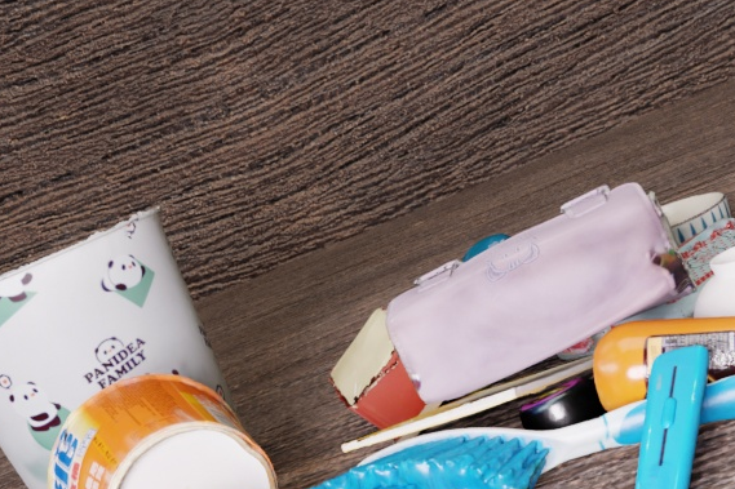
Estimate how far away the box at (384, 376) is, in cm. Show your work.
Edges: (372, 313), (417, 416)
True span: about 9.7 cm
Apparent span = sqrt((417 - 372)^2 + (416 - 313)^2) = 112 px
Focal length: about 1190 px
Distance from the camera = focal length * true span / apparent span = 1190 * 9.7 / 112 = 103.1 cm
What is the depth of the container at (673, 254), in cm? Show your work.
Edges: (664, 208), (562, 359)
True span: about 15.4 cm
Apparent span = sqrt((664 - 562)^2 + (359 - 208)^2) = 182 px
Distance from the camera = focal length * true span / apparent span = 1190 * 15.4 / 182 = 100.7 cm
